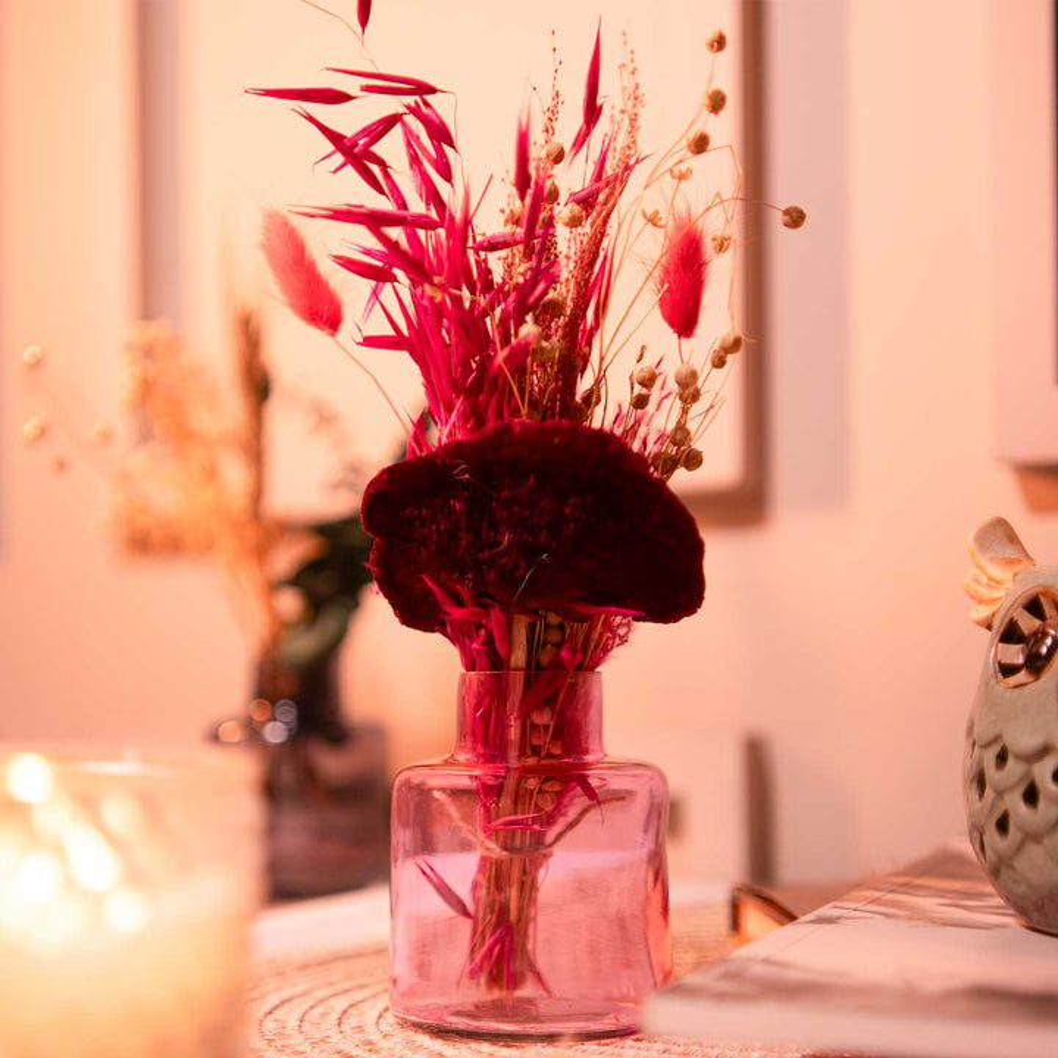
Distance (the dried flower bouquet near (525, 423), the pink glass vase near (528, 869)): 14 cm.
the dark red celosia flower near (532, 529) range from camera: 60 cm.
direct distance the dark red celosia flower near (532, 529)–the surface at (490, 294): 9 cm.
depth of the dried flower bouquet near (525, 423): 61 cm.
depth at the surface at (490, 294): 65 cm.
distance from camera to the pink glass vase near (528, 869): 64 cm.
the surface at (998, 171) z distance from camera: 88 cm.
